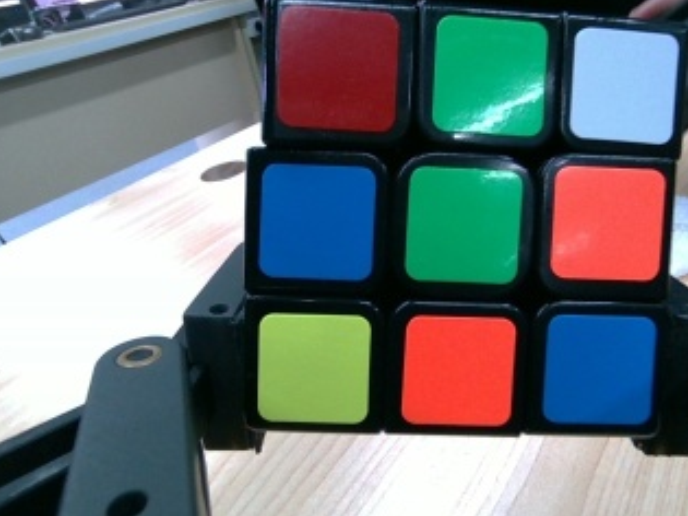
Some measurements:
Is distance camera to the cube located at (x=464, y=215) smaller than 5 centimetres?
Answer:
no
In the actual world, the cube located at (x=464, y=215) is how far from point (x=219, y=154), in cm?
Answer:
50.0 centimetres
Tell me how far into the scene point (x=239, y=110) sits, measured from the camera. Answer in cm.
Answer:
187.5 centimetres
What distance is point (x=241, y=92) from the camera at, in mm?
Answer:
1863 millimetres
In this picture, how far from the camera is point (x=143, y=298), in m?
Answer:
0.318 metres
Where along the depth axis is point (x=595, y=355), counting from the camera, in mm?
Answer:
70 millimetres
